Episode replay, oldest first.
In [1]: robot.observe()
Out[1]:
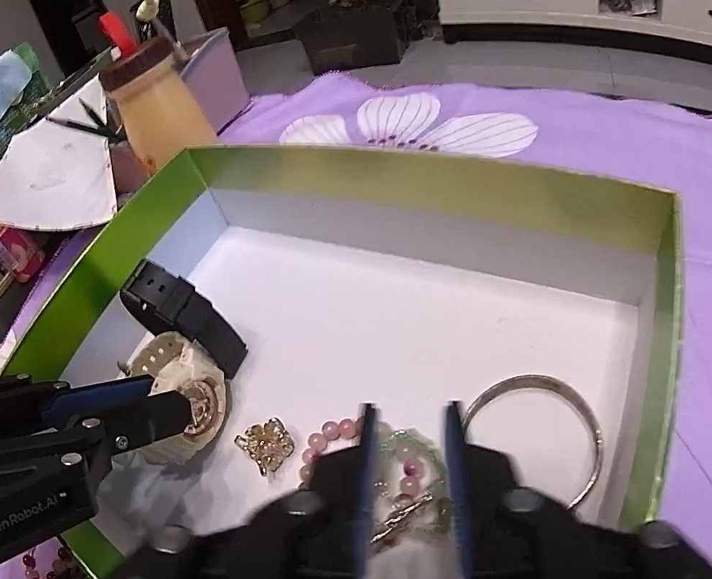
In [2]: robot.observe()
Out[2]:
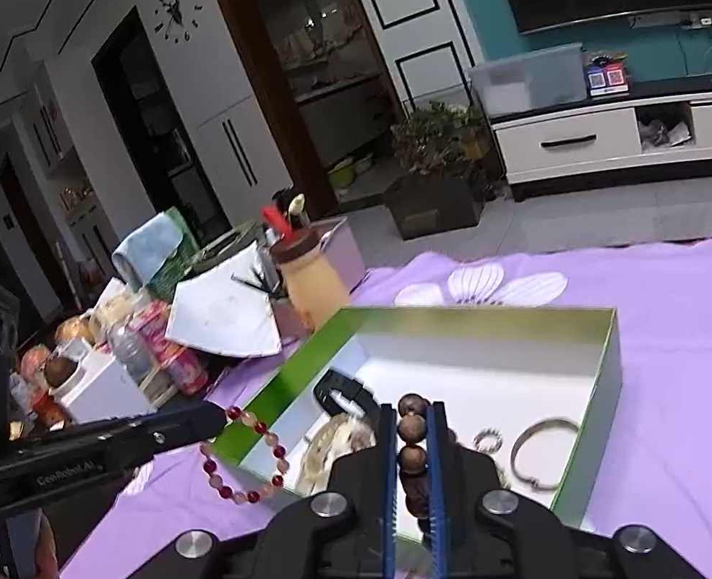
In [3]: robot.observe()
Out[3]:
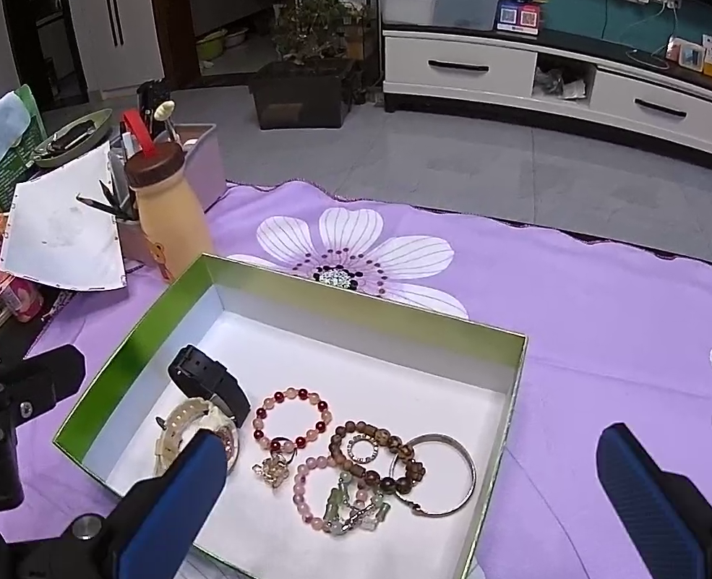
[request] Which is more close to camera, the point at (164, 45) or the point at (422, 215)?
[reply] point at (422, 215)
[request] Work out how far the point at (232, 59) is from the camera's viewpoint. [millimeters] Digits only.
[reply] 2803
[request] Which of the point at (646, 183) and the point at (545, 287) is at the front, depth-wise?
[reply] point at (545, 287)
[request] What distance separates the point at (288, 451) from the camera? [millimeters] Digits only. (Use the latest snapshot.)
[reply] 310
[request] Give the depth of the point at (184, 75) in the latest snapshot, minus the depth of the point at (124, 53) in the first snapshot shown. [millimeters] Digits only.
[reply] 2164
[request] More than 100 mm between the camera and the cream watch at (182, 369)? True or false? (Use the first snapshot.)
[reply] true
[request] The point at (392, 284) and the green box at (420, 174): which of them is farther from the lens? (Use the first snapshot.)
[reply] point at (392, 284)
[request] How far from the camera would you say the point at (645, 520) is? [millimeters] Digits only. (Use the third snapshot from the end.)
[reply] 75
